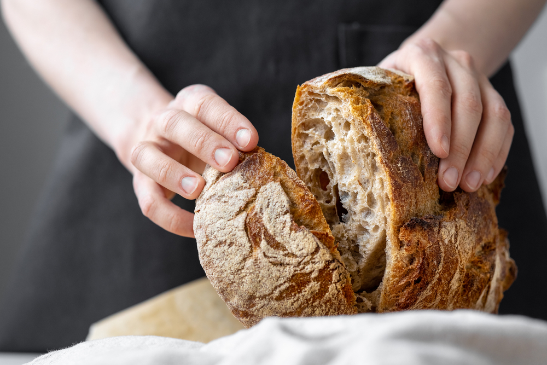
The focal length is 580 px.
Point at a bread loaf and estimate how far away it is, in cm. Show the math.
Position in the image: (349, 214)
Edge pixels: (196, 209), (496, 218)
Size in the image = sqrt((496 - 196)^2 + (218 - 209)^2) = 300 px
Physical size ≈ 20.0 cm
Depth = focal length * physical size / size in the image = 580 * 20.0 / 300 = 38.7 cm
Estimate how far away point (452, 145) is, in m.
0.411
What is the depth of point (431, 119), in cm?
40.3
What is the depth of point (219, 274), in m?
0.369
